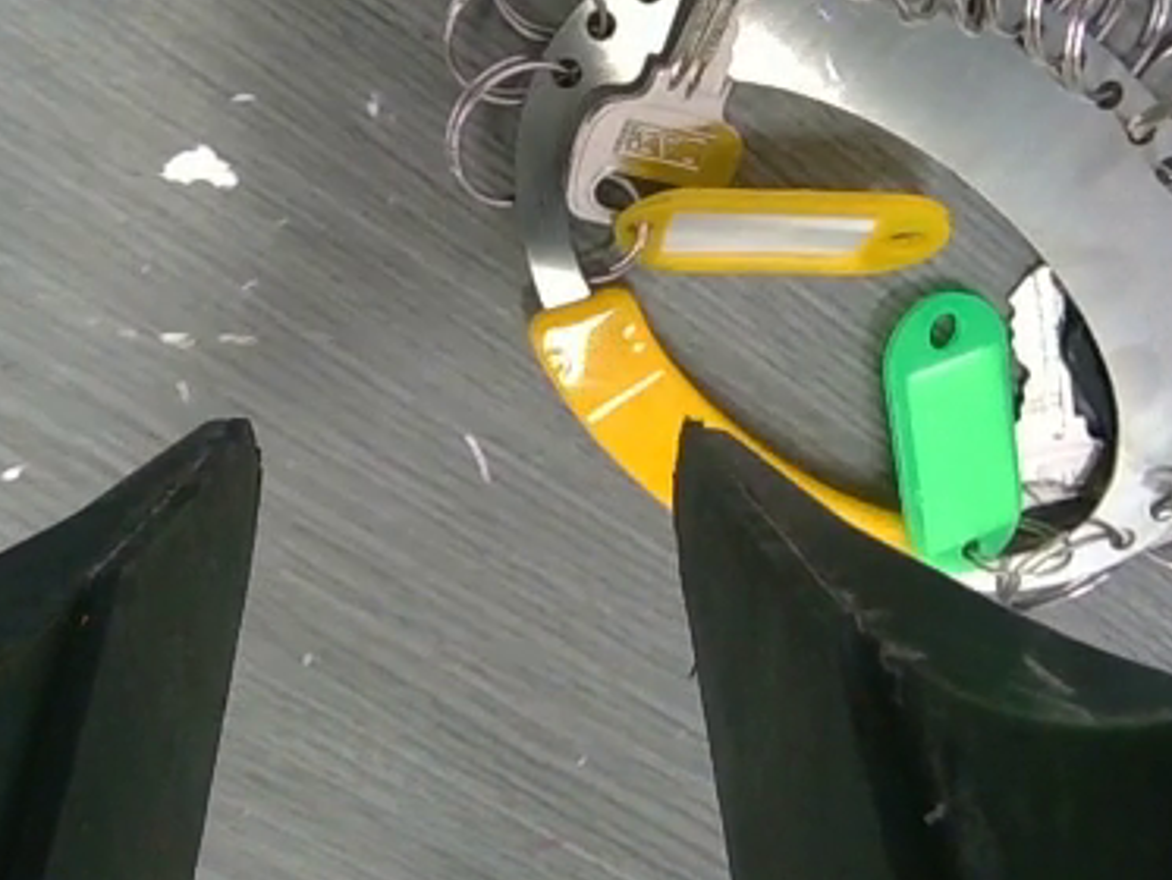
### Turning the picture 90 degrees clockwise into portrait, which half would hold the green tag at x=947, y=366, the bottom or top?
Bottom

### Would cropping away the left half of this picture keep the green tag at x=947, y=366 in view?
Yes

